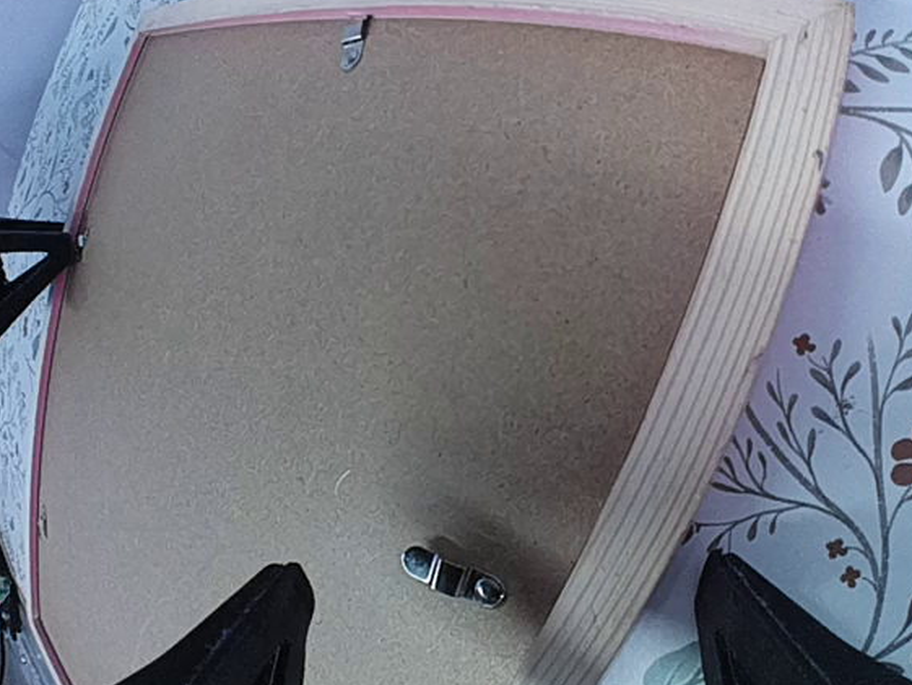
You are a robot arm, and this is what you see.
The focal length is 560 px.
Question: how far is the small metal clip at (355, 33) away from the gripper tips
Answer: 15.4 centimetres

